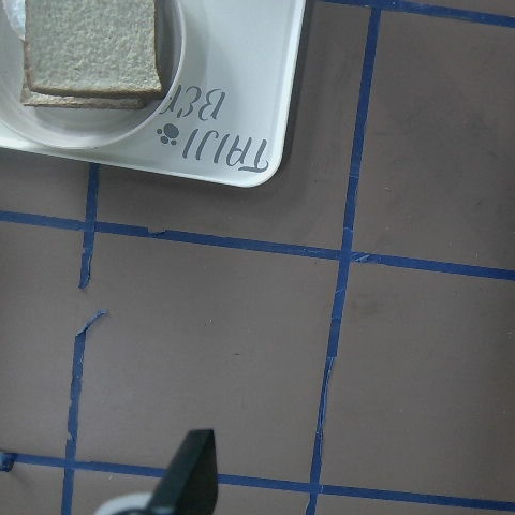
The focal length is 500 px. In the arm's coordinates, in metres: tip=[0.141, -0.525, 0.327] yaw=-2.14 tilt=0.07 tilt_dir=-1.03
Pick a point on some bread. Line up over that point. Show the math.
Bread: at (87, 47)
Where the gripper would land: (331, 306)
Error right in the picture: about -0.203 m
Error up in the picture: about 0.229 m
Picture right, in the arm's axes = (cos(yaw), sin(yaw)) = (cos(-2.14), sin(-2.14)) = (-0.539, -0.842)
Picture up, in the arm's axes = (-sin(yaw), cos(yaw)) = (0.842, -0.539)
Move = error right * picture right + error up * picture up = -0.203 * (-0.539, -0.842) + 0.229 * (0.842, -0.539) = (0.302, 0.047) m
New position = tip + move = (0.141, -0.525) + (0.302, 0.047) = (0.443, -0.478) m
Distance to move = sqrt(0.302^2 + 0.047^2) = 0.306 m
Lined up to begin with (within 0.02 m)? 0.306 >= 0.02, so no
